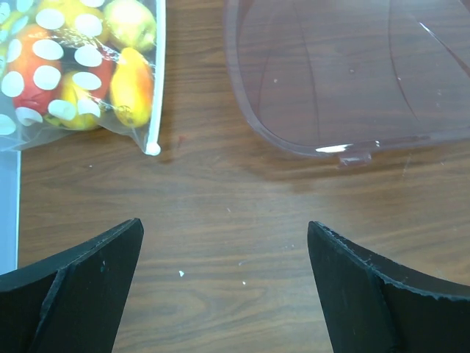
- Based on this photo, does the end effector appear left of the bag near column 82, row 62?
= no
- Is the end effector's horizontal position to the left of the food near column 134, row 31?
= no
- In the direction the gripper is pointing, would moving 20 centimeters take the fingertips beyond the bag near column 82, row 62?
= no
